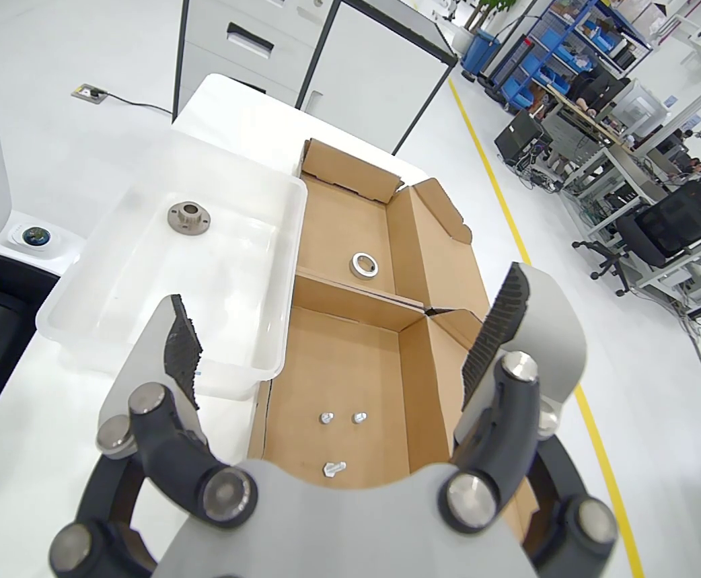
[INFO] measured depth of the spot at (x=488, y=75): 197 in
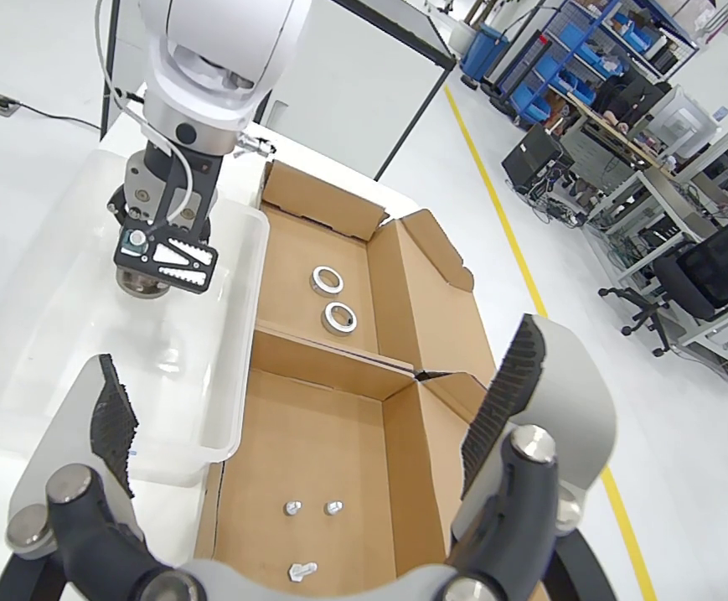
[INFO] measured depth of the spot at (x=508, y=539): 3 in
